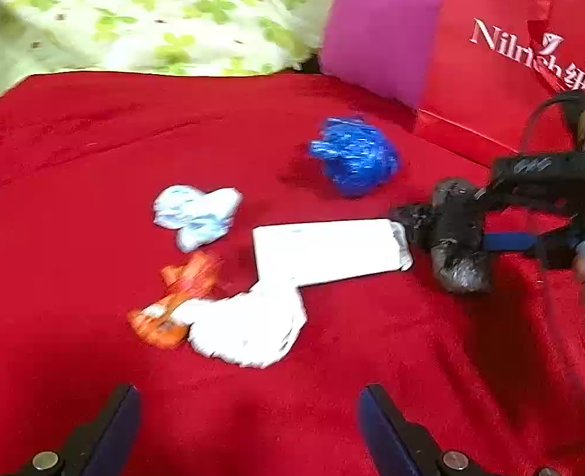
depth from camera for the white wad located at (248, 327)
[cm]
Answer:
~20.6 cm.
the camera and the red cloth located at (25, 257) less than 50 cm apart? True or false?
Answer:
True.
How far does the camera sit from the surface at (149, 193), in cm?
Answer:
~35.3 cm.
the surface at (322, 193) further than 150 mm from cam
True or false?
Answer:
True.
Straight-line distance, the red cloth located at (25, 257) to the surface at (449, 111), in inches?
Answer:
~20.8 in.
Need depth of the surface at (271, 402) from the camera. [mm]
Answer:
~199 mm.
